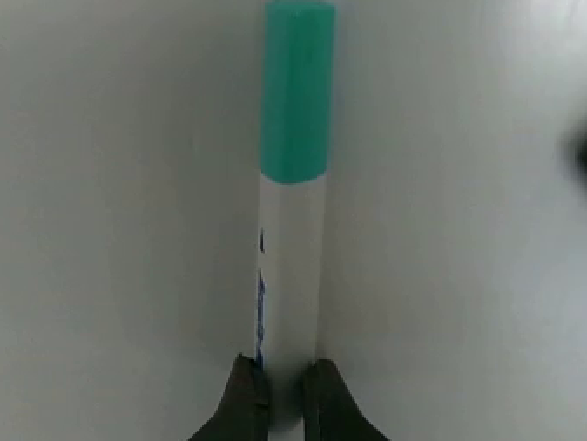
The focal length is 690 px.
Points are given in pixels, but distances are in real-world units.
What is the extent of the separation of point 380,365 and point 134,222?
0.059m

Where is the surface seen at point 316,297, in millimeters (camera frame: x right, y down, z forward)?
(4, 15, 131)

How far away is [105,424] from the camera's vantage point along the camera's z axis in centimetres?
16.1

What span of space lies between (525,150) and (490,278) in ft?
0.084

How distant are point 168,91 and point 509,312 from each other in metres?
0.078

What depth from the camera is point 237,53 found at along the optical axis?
0.409 feet

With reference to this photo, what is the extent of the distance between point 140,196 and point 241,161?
0.022m

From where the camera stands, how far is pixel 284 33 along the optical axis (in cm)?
11.1

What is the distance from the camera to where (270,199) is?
121 millimetres

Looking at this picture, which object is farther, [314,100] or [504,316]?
[504,316]

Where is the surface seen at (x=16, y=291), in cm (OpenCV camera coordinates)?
(-6.1, 1.6, 15.1)

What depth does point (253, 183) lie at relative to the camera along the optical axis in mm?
133

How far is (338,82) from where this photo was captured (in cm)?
12.4

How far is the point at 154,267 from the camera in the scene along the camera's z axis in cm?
14.3

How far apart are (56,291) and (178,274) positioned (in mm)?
29

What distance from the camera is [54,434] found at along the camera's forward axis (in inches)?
6.49

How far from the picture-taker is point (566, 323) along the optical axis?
5.25 inches

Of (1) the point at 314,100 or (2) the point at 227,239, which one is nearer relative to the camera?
(1) the point at 314,100

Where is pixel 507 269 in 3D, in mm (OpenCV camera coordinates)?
(41, 9, 131)

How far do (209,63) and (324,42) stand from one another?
0.079 ft
